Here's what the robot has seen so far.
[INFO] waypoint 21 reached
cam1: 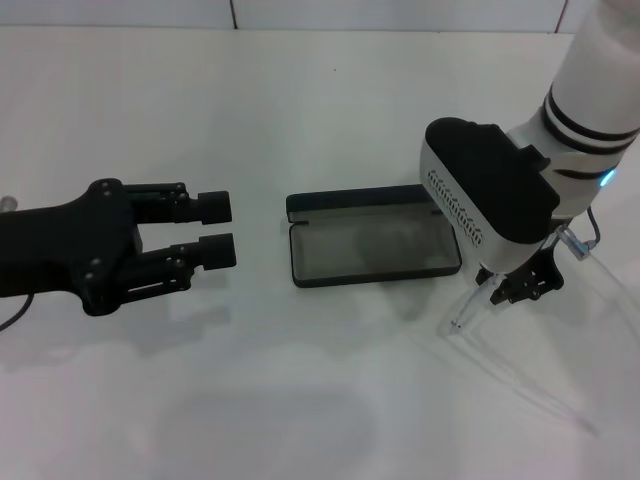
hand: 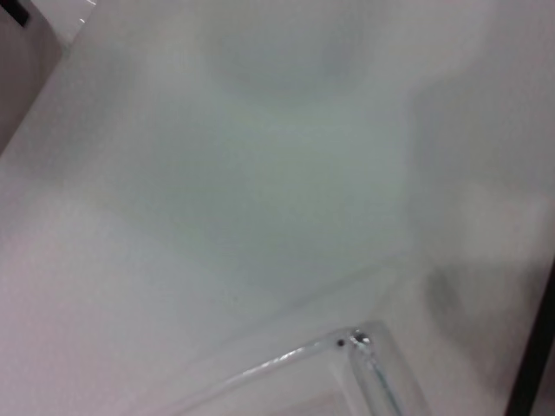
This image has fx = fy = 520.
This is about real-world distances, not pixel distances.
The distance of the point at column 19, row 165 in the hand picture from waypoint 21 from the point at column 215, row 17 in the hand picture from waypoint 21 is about 101 mm.
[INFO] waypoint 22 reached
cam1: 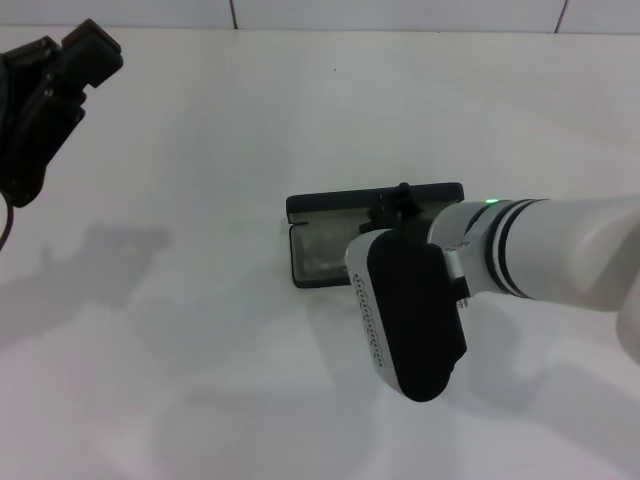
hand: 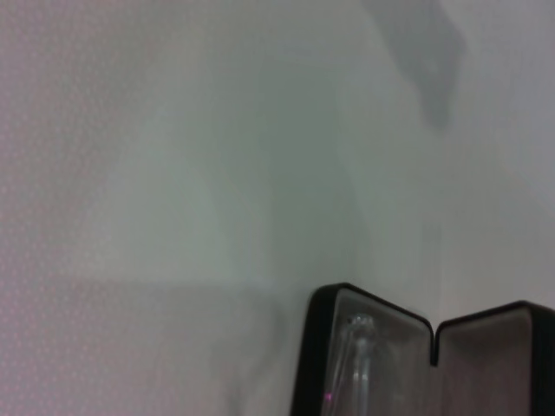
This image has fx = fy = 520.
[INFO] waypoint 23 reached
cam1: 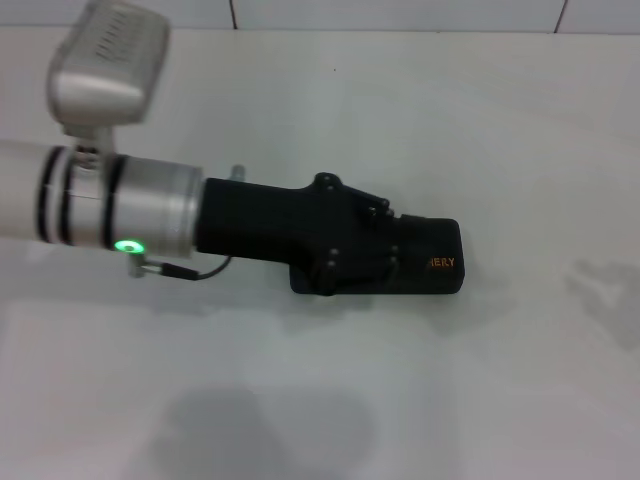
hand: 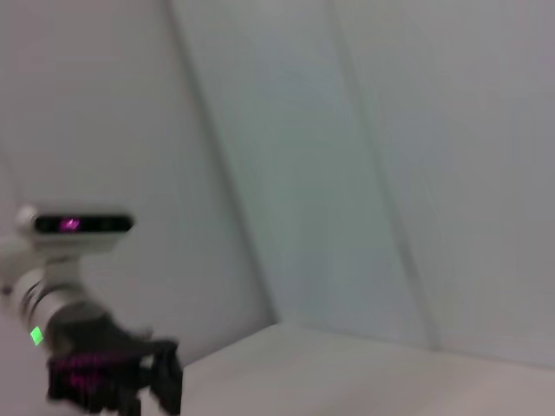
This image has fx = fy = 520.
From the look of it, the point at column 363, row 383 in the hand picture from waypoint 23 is 712 mm from the camera.
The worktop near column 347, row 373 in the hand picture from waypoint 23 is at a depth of 754 mm.
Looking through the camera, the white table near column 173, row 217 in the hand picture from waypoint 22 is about 193 mm away.
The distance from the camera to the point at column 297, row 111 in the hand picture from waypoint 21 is 223 mm.
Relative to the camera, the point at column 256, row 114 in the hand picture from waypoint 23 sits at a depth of 923 mm.
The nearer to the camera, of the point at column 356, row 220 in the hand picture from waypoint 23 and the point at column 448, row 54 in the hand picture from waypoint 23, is the point at column 448, row 54 in the hand picture from waypoint 23.
